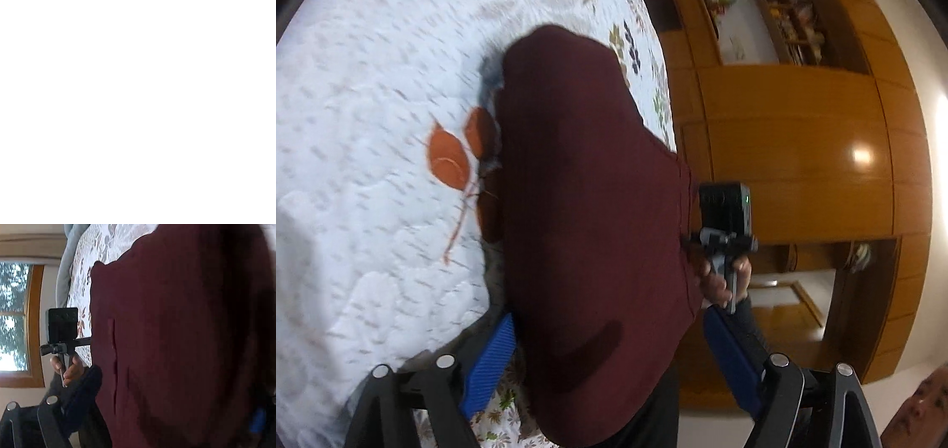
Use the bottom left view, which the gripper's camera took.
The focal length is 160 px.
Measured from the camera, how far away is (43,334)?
1649mm

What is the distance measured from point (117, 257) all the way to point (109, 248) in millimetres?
92

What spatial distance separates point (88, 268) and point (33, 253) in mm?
1302

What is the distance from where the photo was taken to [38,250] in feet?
4.556

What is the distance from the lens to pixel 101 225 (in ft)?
1.991

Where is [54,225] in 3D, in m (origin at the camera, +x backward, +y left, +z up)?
(-1.532, 1.140, 1.346)

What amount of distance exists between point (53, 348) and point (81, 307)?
524 mm

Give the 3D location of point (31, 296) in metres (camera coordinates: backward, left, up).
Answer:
(-1.553, 1.236, 0.418)

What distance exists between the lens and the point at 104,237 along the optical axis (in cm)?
50.2

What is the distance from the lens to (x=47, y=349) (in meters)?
0.268

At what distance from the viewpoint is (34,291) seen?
155.7cm

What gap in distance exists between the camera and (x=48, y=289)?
1634 mm

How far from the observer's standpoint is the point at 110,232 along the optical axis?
0.403 metres

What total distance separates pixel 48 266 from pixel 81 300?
1325 mm

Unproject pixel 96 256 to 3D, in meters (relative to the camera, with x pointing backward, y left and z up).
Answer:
(-0.603, 0.182, 0.318)

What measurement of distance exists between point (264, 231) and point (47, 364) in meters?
2.029

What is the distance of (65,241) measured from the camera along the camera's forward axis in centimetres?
152.5

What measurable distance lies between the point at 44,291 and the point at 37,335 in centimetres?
49.7
